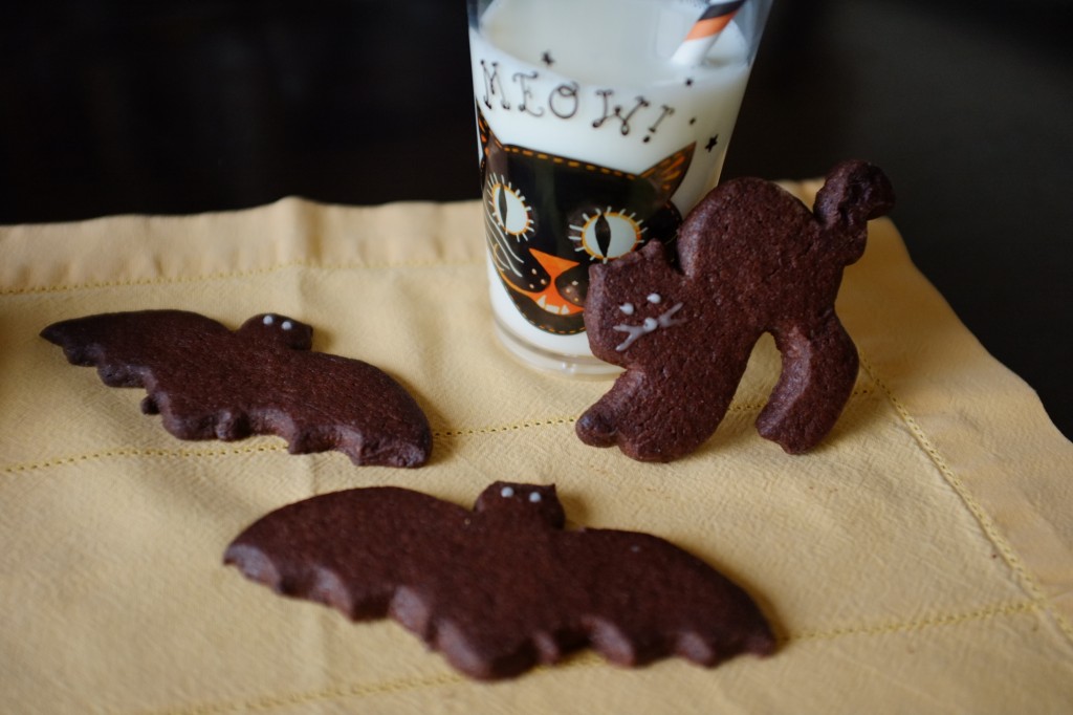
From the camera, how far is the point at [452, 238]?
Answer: 47.9cm
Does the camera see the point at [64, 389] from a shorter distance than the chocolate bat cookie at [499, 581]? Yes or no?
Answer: No
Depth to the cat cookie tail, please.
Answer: 38.5cm
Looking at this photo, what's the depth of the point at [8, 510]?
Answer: 37.1cm
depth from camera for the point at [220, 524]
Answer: 37.0cm
